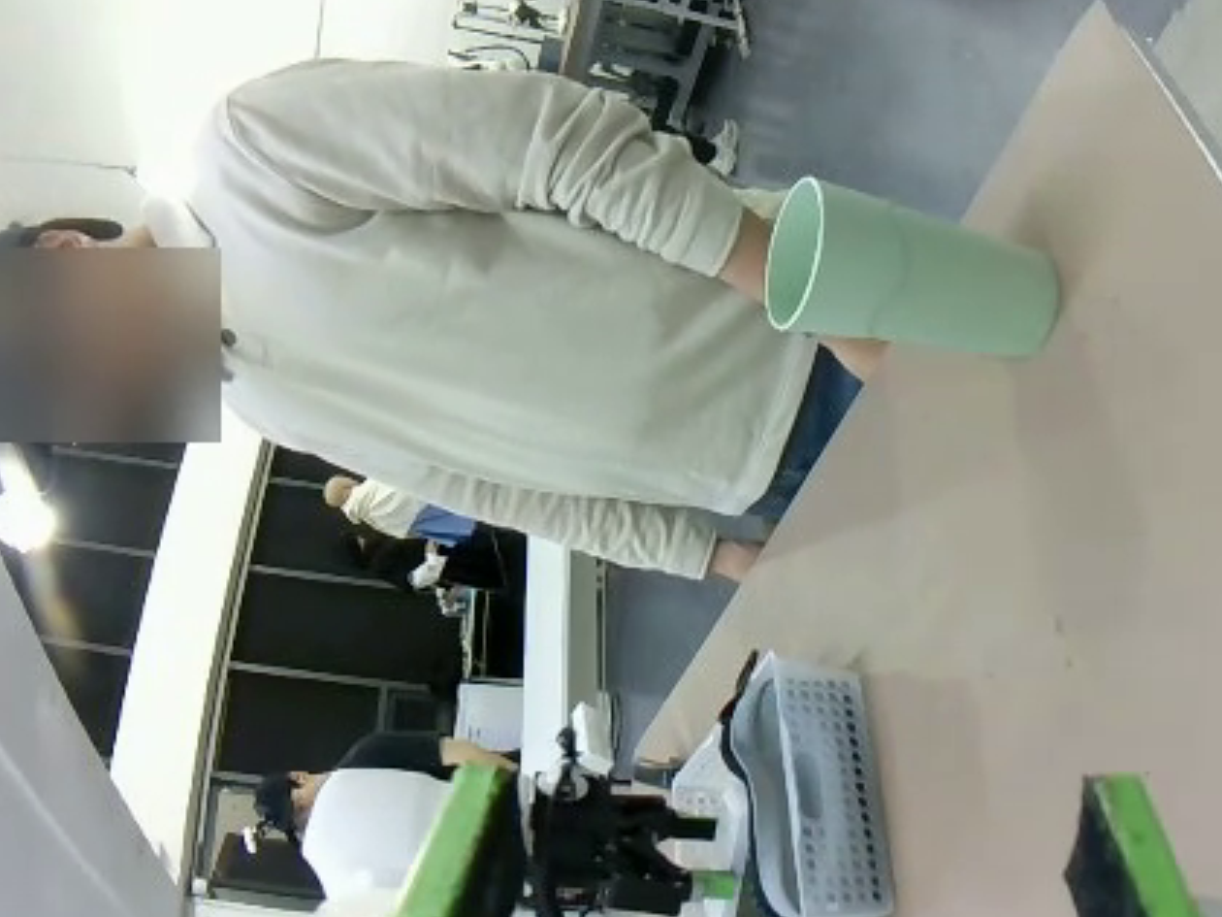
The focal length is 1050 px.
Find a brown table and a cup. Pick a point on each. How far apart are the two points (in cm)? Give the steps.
Brown table: pixel (1171, 566), depth: about 47.6 cm
Cup: pixel (923, 286), depth: about 56.3 cm
Gap across the image: about 18.2 cm
Depth gap = 56.3 - 47.6 = 8.7 cm
Straight-line distance = sqrt(gap across the image^2 + depth gap^2) = sqrt(18.2^2 + 8.7^2) = 20.2 cm
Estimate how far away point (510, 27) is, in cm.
502.9
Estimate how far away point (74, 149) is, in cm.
459.1
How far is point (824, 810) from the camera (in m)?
0.706
